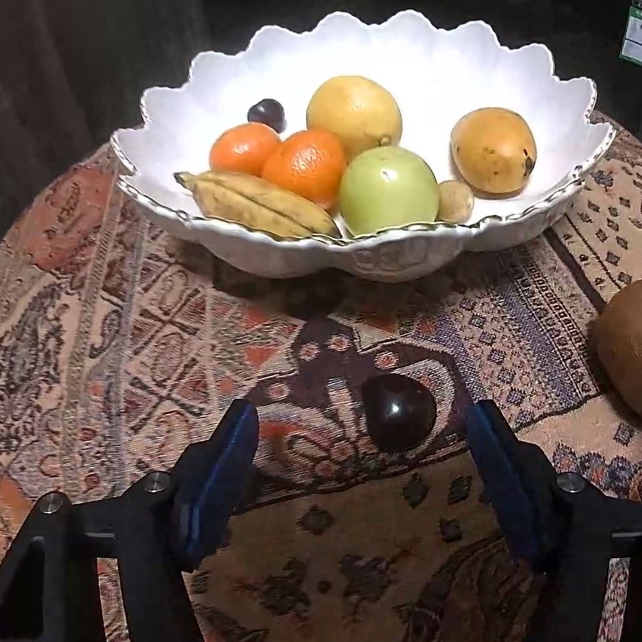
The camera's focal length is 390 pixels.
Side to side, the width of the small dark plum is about 2.6 cm.
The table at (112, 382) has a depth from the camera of 16.2 cm.
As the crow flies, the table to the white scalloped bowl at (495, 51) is 33.4 cm.
